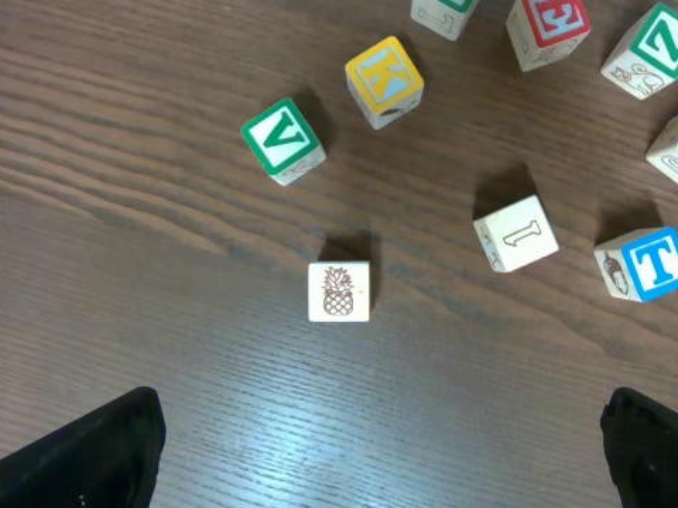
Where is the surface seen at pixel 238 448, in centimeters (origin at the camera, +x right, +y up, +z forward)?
(-5.7, -11.0, 26.5)

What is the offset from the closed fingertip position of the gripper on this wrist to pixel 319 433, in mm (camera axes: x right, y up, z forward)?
(-18, -68, 166)

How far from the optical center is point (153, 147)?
0.27 m

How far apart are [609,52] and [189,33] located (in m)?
0.24

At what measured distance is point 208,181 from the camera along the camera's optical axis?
268mm

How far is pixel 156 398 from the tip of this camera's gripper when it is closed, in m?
0.05

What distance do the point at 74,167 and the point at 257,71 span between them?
0.389ft

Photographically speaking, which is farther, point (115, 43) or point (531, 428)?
point (115, 43)

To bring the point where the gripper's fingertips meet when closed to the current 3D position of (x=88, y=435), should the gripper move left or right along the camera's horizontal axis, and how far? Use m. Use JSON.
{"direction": "left", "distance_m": 0.048}

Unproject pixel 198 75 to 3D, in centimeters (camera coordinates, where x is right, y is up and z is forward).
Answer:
(-8.0, 10.2, 26.9)

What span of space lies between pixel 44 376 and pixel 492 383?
25.5 centimetres

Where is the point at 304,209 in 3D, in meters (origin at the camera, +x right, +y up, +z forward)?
(-0.019, 0.025, 0.263)

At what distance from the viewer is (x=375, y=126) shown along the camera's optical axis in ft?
0.83

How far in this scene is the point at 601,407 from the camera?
0.810ft

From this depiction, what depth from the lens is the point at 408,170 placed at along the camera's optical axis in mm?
258

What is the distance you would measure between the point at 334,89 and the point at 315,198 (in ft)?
0.21

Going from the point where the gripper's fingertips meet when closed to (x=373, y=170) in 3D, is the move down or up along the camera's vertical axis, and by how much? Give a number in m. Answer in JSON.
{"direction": "up", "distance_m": 0.081}

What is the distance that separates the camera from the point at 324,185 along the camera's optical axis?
0.26 metres

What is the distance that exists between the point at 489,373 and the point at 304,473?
119 millimetres

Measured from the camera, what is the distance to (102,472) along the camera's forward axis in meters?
0.08

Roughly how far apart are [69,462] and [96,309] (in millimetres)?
220

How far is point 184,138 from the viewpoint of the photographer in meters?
0.27

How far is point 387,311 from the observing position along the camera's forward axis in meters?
0.26

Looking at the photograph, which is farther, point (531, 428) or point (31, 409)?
point (31, 409)
